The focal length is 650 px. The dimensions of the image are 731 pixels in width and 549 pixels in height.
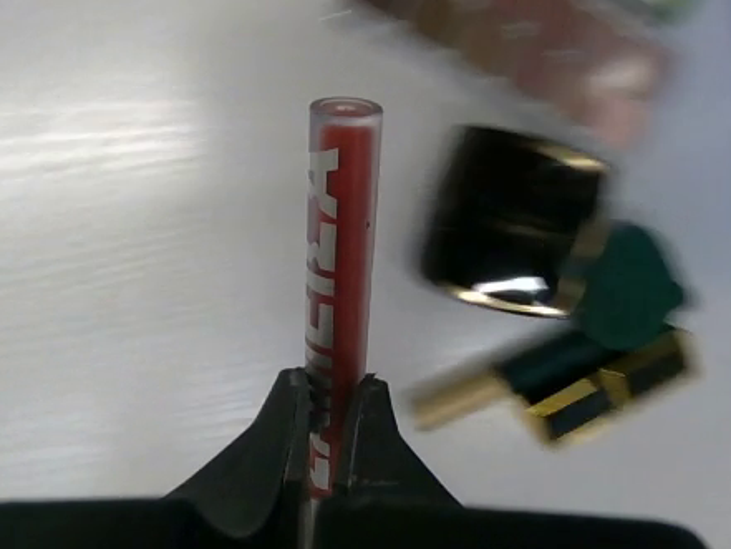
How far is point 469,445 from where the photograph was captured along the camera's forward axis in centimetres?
28.2

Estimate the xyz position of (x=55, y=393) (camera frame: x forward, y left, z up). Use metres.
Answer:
(0.242, 0.117, -0.045)

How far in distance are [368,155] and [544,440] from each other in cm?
19.6

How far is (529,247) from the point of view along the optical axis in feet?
0.799

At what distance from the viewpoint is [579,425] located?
0.270 metres

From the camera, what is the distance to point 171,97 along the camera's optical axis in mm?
224

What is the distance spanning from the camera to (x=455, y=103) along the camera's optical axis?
0.242 meters

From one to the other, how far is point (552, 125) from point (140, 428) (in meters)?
0.198

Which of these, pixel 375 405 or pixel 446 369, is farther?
pixel 446 369

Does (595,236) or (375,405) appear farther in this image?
(595,236)

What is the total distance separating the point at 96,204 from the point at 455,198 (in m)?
0.128

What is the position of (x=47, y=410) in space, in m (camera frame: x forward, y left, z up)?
(0.243, 0.121, -0.052)

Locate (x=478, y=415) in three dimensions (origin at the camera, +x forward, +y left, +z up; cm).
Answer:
(27.9, -4.9, -6.1)

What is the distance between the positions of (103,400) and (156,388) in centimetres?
2.0

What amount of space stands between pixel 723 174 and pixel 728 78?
38 millimetres

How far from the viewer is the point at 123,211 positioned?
0.755ft

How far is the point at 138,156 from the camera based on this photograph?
0.226 meters

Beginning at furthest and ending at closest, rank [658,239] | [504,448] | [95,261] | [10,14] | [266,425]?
[504,448]
[658,239]
[95,261]
[10,14]
[266,425]

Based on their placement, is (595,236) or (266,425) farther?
(595,236)

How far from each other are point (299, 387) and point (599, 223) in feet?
0.530

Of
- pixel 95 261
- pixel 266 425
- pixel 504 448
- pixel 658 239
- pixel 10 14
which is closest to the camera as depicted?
pixel 266 425

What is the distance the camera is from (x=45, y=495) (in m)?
0.251

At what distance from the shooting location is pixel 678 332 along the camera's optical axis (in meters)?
0.270
